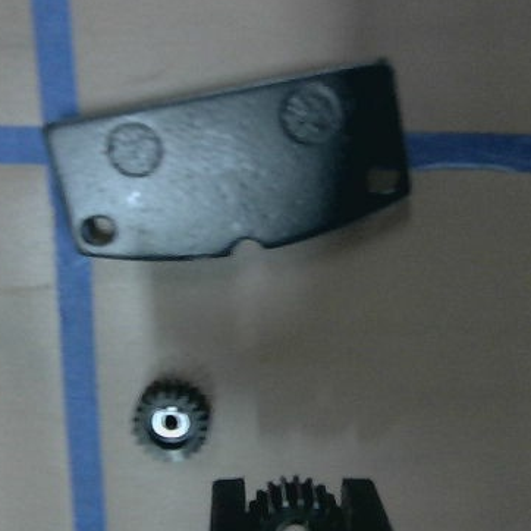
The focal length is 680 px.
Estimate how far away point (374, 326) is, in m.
0.192
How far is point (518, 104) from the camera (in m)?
0.177
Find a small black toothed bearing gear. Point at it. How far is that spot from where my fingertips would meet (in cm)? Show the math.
Where the fingertips would meet: at (292, 521), depth ≈ 16.0 cm
Small black toothed bearing gear: at (172, 412), depth ≈ 19.0 cm
Forward = object depth - fingertip depth = 19.0 - 16.0 = 3.0 cm
Right of the fingertips ≈ -3.1 cm
Down from the fingertips ≈ -2.0 cm
Straight-line distance = √(forward² + right² + down²) = √(3.0² + (-3.1)² + (-2.0)²) = 4.8 cm
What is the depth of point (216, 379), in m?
0.197
